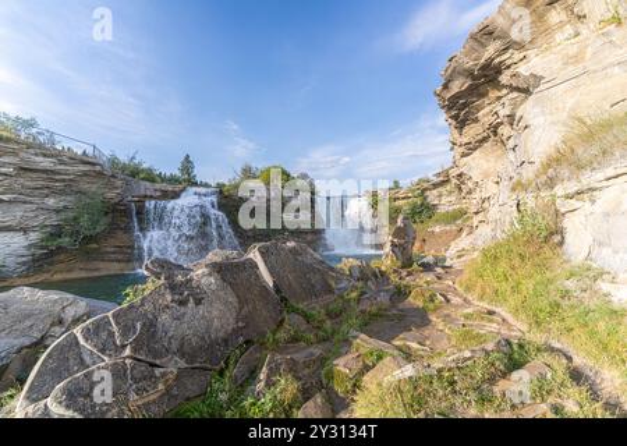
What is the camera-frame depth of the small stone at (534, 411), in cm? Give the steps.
Edges: (518, 415), (553, 413)
Actual size parallel to the image plane ≈ 32.9 cm
Apparent size = sqrt((553 - 518)^2 + (415 - 413)^2) = 35 px
Focal length ≈ 280 px
Depth = focal length * actual size / apparent size = 280 * 32.9 / 35 = 263.2 cm
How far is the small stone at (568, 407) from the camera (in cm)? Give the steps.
Edges: (556, 405), (579, 405)
Actual size parallel to the image plane ≈ 22.4 cm
Apparent size = 579 - 556 = 23 px
Depth = focal length * actual size / apparent size = 280 * 22.4 / 23 = 272.7 cm
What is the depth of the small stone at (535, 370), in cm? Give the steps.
Edges: (521, 368), (550, 368)
Actual size parallel to the image plane ≈ 32.5 cm
Apparent size = 550 - 521 = 29 px
Depth = focal length * actual size / apparent size = 280 * 32.5 / 29 = 313.8 cm
